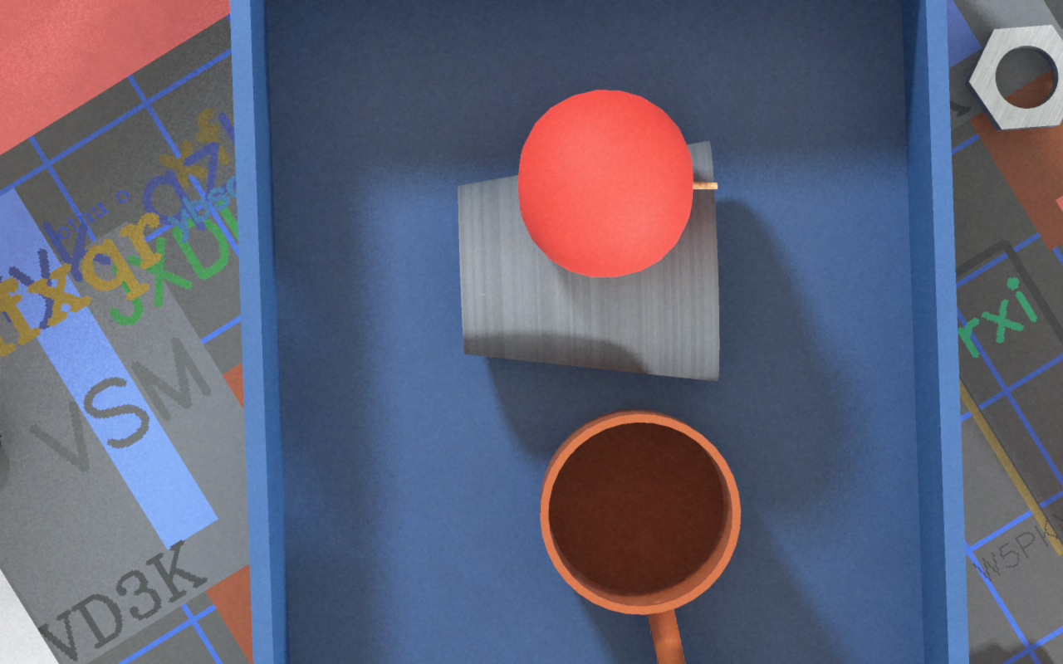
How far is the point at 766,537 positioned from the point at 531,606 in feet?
0.31

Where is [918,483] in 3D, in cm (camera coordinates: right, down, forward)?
(15.0, 5.9, 191.2)

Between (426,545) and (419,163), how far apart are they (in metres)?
0.15

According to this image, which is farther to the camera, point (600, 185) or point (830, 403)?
point (830, 403)

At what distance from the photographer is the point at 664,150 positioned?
5.833 ft

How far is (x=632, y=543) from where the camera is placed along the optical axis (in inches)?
75.30

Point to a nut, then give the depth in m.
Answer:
[987,78], 1.898 m

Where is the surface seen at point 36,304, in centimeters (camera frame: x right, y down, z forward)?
(-19.2, -1.1, 191.9)

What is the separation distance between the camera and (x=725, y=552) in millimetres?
1826

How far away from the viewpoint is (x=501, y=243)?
1.84 m

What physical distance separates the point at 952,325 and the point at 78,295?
350mm

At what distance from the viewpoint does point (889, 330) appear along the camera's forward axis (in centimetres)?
191.6

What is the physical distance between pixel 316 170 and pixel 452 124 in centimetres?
5.5

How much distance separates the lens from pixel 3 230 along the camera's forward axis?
6.296 ft

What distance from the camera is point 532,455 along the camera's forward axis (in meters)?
1.92

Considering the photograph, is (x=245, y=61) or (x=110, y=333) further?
(x=110, y=333)

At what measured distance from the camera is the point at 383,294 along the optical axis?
1916 millimetres
